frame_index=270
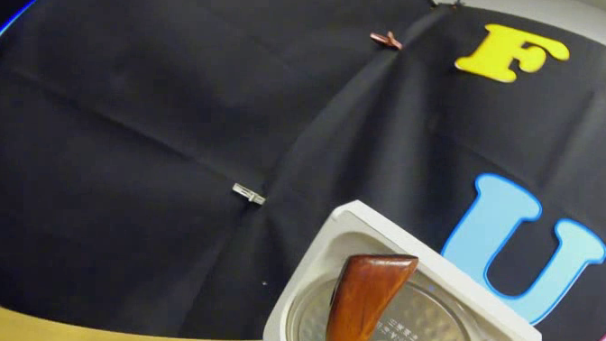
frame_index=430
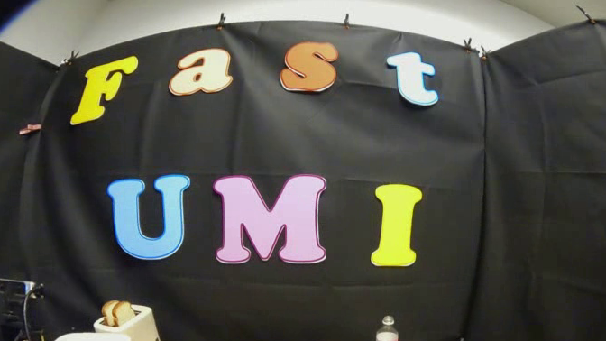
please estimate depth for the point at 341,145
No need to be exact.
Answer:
It's 0.99 m away.
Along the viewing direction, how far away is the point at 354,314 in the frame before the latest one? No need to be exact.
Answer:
About 0.09 m from the camera.
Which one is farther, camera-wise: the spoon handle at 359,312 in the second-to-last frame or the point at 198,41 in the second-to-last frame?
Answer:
That would be the point at 198,41 in the second-to-last frame.
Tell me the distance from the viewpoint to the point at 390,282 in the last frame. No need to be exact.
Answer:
Depth: 0.86 m.
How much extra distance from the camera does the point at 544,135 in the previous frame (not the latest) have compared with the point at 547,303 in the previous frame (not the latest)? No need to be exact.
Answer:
It's 0.16 m farther away.
